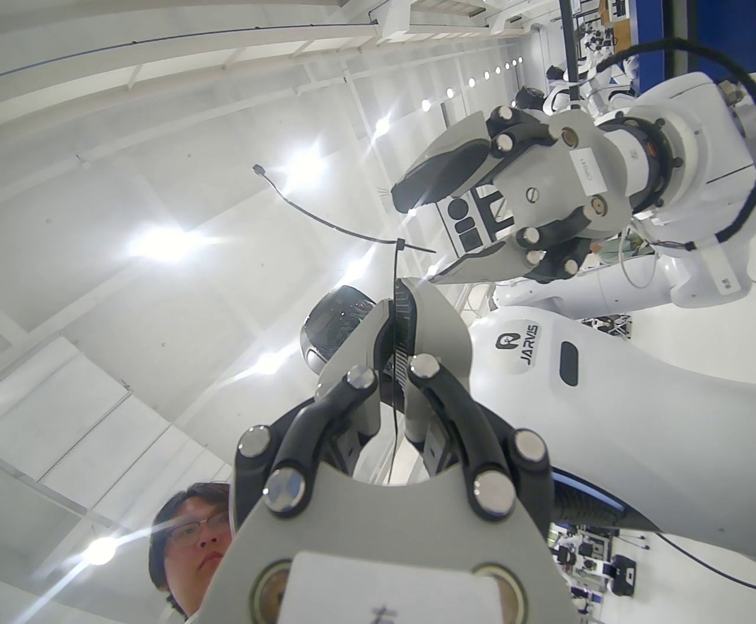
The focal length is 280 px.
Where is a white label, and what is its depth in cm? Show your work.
Position in the image: (583, 159)
Edge pixels: (579, 148), (597, 193)
Apparent span = sqrt((597 - 579)^2 + (193 - 148)^2) = 48 px
Physical span: about 2.6 cm
Distance = focal length * physical span / apparent span = 280 * 2.6 / 48 = 15.2 cm
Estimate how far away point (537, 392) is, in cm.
32.3
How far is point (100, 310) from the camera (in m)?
2.99
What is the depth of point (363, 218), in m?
4.90
